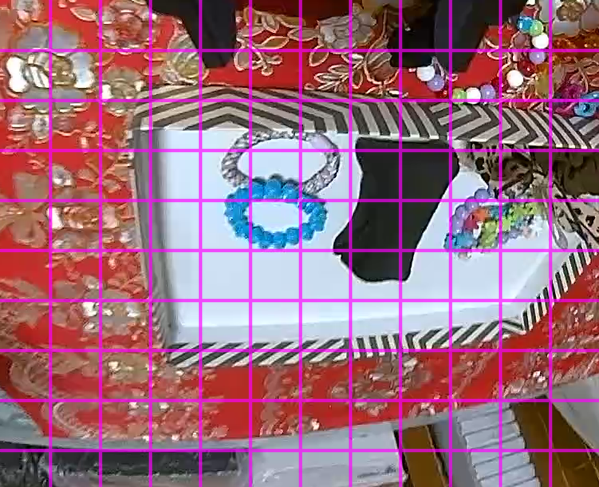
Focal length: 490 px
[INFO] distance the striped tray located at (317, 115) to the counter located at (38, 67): 14.1 cm
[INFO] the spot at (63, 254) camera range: 30.9 cm
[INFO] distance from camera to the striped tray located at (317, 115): 22.1 cm
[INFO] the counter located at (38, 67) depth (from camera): 20.4 cm
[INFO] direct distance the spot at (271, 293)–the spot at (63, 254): 15.6 cm
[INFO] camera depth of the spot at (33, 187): 26.1 cm
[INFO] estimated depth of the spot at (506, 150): 27.3 cm
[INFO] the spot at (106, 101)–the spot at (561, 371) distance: 74.8 cm
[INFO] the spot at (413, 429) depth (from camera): 122.1 cm
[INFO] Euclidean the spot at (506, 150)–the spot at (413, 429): 111.3 cm
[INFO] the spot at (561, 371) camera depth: 69.0 cm
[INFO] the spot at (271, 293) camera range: 37.0 cm
